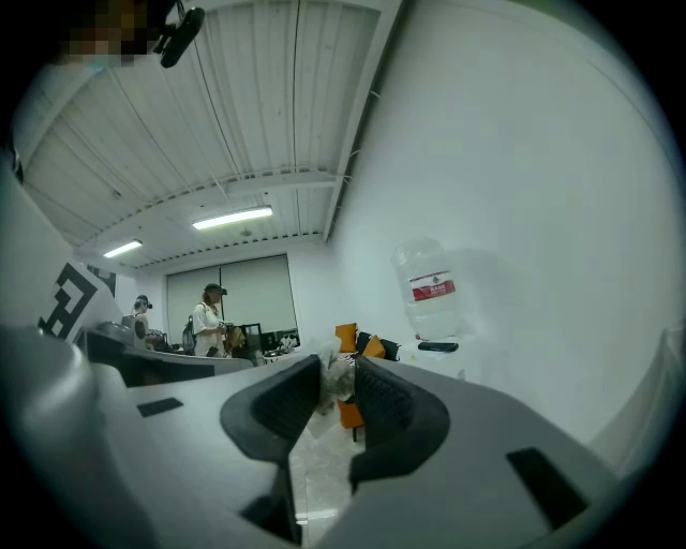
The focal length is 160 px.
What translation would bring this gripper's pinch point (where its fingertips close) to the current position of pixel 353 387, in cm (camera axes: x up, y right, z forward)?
(-2.5, 1.5, -0.4)

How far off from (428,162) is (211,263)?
4.426 m

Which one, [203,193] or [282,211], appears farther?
[282,211]

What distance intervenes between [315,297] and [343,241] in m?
1.402

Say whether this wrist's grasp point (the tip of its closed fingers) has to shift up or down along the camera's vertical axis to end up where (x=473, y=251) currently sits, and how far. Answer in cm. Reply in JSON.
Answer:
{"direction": "up", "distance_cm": 17.2}

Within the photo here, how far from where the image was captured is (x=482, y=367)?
21.22 inches

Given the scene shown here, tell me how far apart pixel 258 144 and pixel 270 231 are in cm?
204.6

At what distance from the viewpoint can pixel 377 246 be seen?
5.201 feet

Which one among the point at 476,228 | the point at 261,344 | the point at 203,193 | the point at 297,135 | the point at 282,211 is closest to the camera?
the point at 476,228

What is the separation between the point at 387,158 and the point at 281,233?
2.886m

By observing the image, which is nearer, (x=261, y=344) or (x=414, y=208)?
(x=414, y=208)

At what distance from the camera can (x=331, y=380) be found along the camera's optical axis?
101 millimetres

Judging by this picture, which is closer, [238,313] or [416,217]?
[416,217]

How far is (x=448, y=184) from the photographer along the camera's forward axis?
668 mm

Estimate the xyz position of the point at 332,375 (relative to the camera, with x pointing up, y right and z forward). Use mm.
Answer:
(-67, -6, 101)

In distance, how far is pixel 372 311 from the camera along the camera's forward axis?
1.944 meters

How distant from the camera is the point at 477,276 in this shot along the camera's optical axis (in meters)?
0.612

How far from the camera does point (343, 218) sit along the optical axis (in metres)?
2.537

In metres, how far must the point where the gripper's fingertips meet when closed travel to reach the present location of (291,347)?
3.641

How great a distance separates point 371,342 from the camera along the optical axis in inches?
63.50

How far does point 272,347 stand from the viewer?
3267 mm

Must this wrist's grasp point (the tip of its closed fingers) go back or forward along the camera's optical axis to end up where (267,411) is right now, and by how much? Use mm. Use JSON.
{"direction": "back", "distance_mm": 54}

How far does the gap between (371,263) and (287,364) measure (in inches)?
69.24

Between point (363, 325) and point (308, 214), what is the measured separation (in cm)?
222.6

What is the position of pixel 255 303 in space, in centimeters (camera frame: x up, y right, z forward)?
(-60.4, -194.9, 342.3)

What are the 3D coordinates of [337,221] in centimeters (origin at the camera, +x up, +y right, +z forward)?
(105.1, -8.1, 295.1)

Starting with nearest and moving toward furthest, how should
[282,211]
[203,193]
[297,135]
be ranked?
1. [297,135]
2. [203,193]
3. [282,211]
